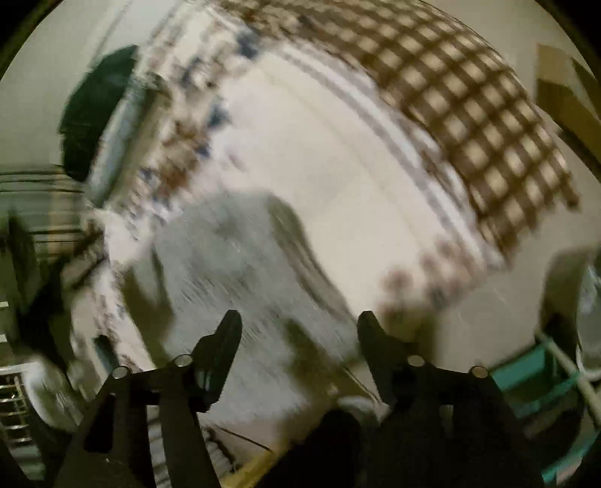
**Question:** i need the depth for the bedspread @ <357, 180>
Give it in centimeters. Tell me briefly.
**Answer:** Around 18.9 centimetres.

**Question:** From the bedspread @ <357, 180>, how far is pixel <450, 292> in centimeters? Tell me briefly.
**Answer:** 12.9 centimetres or so.

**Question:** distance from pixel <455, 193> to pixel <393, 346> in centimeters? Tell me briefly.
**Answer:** Looks like 14.8 centimetres.

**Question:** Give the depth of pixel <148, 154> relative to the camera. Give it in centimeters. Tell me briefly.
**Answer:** 38.8 centimetres from the camera.

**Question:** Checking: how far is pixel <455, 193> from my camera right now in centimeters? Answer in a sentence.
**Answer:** The camera is 15.7 centimetres from pixel <455, 193>.

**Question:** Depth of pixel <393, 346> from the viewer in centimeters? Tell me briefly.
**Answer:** 8.2 centimetres from the camera.

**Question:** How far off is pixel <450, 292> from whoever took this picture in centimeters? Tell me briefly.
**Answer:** 16.8 centimetres.

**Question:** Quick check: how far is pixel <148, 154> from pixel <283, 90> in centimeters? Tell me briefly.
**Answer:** About 35.4 centimetres apart.

